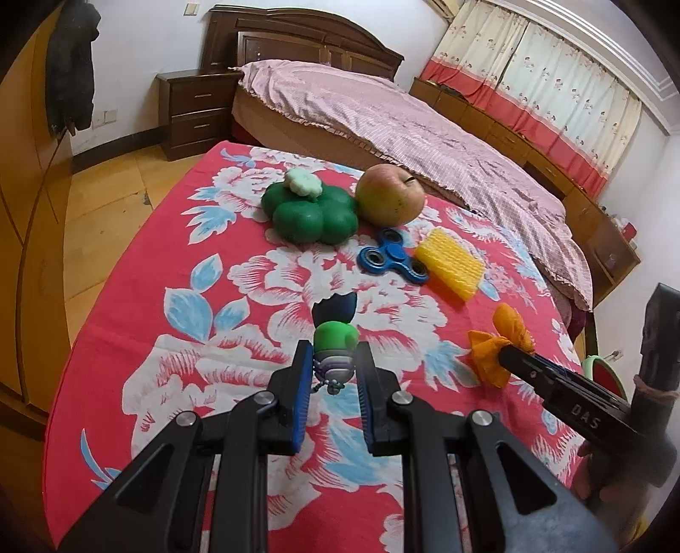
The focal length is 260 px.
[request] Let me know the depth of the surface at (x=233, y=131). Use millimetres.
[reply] ~1264 millimetres
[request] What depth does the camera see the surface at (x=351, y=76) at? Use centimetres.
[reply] ~146.4 centimetres
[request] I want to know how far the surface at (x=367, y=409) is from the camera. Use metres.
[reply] ~0.076 metres
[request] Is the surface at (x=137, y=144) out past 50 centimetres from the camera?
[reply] yep
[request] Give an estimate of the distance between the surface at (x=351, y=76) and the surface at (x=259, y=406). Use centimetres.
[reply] ~206.3 centimetres
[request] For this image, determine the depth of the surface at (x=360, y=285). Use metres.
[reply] ~0.217 metres
